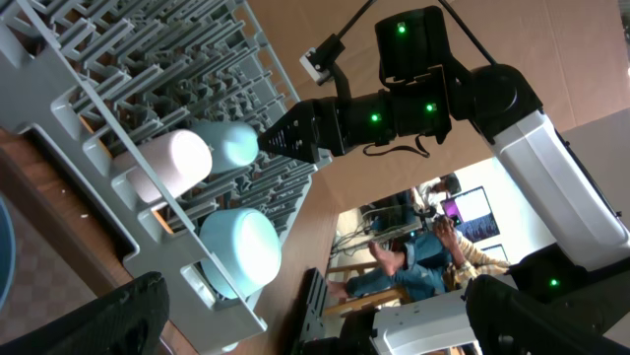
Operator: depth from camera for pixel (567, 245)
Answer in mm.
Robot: ~344 millimetres.
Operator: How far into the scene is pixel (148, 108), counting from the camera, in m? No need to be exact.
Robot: ~0.41 metres.
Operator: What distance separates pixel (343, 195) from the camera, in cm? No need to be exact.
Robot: ~100 centimetres.
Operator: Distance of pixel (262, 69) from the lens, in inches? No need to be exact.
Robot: ~28 inches.
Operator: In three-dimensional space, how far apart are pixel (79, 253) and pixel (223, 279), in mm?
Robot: ~137 millimetres.
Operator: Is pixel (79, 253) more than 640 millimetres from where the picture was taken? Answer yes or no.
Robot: No.
